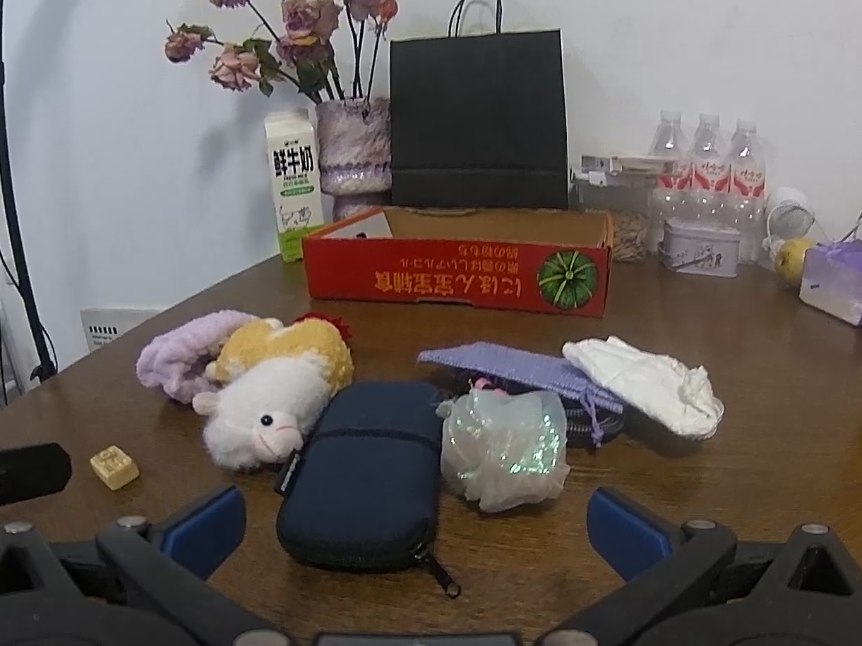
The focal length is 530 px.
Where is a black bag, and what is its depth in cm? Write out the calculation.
Location: (359, 490)
Edge pixels: (283, 502), (439, 486)
Apparent size = √((439 − 283)² + (502 − 486)²) = 157 px
Actual size ≈ 7.3 cm
Depth = focal length × actual size / apparent size = 530 × 7.3 / 157 = 24.6 cm
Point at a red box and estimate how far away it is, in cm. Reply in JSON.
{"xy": [536, 261], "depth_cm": 48.2}
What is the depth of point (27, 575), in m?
0.066
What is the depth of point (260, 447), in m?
0.272
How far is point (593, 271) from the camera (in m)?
0.467
